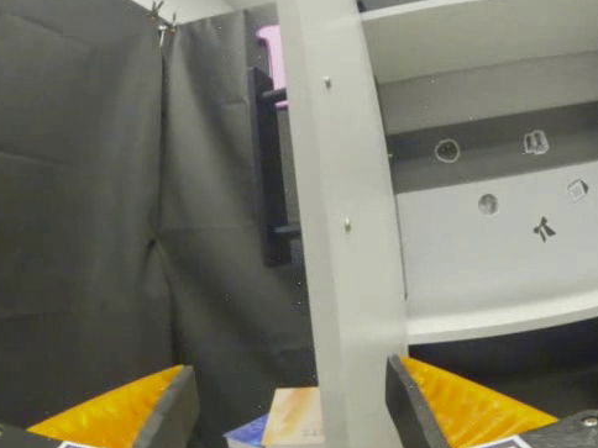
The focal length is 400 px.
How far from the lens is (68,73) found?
0.95 m

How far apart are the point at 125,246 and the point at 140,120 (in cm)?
48.1

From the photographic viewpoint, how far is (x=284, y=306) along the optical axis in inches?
44.36

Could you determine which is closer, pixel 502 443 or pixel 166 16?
pixel 502 443

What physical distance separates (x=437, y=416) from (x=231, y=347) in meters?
1.15

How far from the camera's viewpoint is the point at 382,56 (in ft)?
1.98

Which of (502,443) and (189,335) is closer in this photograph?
(502,443)

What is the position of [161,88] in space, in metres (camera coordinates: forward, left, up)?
(1.294, 0.503, 0.551)

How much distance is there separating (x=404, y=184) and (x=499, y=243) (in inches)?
8.60

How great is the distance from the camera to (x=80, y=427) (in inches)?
3.76

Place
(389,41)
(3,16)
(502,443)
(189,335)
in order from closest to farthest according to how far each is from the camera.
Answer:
(502,443) < (389,41) < (3,16) < (189,335)

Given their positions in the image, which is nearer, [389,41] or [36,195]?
[389,41]

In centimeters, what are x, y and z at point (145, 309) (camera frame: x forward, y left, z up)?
(114.3, 47.0, -31.3)

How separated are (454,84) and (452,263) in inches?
14.97

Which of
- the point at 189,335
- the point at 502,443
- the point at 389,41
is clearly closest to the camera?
the point at 502,443

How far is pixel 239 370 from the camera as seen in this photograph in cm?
116.5

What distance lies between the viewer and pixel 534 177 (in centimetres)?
61.2

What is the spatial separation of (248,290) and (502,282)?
0.73 metres

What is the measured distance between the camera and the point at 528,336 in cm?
58.2

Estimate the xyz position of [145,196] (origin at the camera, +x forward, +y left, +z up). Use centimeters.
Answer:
(120.4, 49.5, 9.0)

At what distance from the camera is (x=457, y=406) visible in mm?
111

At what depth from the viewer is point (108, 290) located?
103.7cm

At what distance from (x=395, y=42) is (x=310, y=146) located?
448 mm
